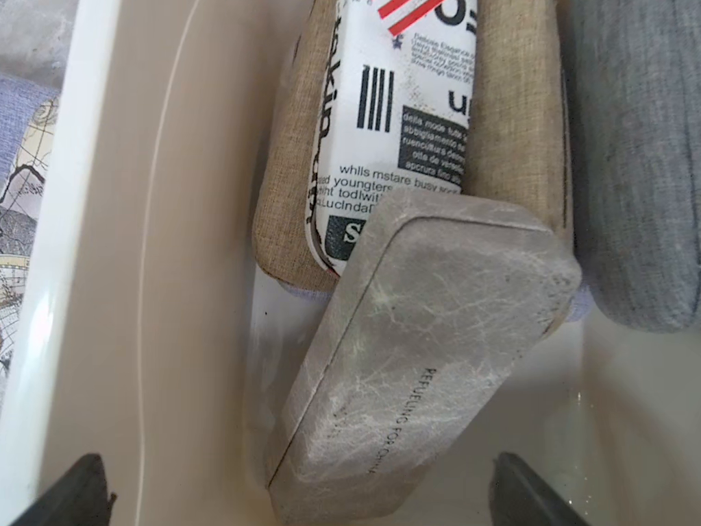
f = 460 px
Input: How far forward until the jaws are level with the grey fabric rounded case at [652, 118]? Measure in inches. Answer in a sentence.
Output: The forward offset of the grey fabric rounded case at [652, 118] from the gripper's fingertips along the tool axis is 4.0 inches.
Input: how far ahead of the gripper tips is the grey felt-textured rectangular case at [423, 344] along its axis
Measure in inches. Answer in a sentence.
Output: To be level with the grey felt-textured rectangular case at [423, 344], the gripper must still advance 2.3 inches.
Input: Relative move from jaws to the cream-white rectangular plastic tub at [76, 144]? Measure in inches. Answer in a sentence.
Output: Expressed in the hand's own frame, the displacement to the cream-white rectangular plastic tub at [76, 144] is 2.2 inches left, 1.9 inches up and 1.9 inches forward.
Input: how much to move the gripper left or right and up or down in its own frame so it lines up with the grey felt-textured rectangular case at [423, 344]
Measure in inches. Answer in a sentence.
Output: The in-plane displacement from the gripper axis to the grey felt-textured rectangular case at [423, 344] amounts to 1.7 inches right and 0.8 inches down.
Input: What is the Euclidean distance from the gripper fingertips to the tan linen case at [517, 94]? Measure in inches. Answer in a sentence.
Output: The separation between the fingertips and the tan linen case at [517, 94] measures 6.6 inches.
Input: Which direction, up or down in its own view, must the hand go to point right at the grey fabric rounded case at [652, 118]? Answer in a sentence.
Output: For the jaws to point directly at the grey fabric rounded case at [652, 118], the camera frame direction is up.
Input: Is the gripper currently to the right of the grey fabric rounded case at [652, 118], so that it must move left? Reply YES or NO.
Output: NO
